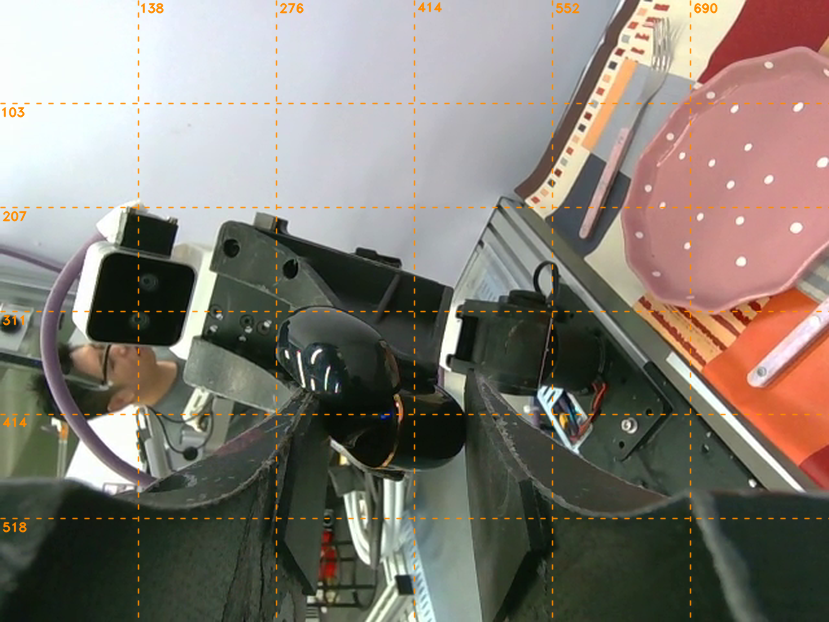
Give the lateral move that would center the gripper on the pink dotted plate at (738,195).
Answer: 25.1 cm to the right to line up with the pink dotted plate at (738,195).
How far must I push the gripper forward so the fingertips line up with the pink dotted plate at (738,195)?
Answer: Approx. 23.4 cm.
